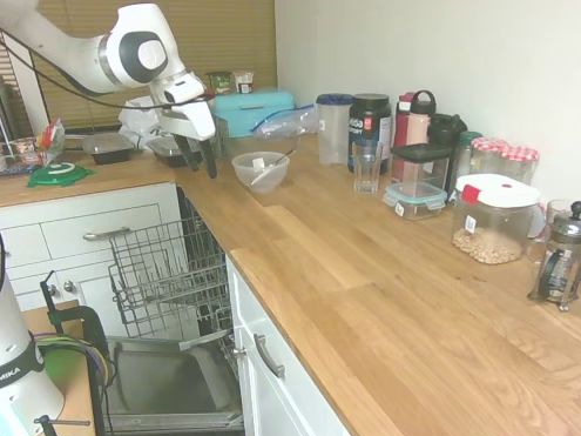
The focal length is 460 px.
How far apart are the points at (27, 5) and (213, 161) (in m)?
0.422
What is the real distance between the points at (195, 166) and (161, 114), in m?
0.131
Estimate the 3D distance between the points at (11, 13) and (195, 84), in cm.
31.7
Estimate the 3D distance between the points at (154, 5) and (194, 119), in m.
0.212
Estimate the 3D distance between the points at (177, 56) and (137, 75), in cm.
13.0
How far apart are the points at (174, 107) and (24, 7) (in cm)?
30.3
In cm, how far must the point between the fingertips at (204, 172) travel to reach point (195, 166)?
4.0
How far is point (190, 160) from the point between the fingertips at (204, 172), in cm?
4.7
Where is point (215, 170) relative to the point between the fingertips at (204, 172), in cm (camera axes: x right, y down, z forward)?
3.3, 0.5, -3.9
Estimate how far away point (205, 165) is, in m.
0.987
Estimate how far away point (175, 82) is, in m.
0.895
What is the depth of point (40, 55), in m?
0.772
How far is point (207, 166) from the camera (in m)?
0.986
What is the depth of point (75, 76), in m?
0.824
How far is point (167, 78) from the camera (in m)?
0.888
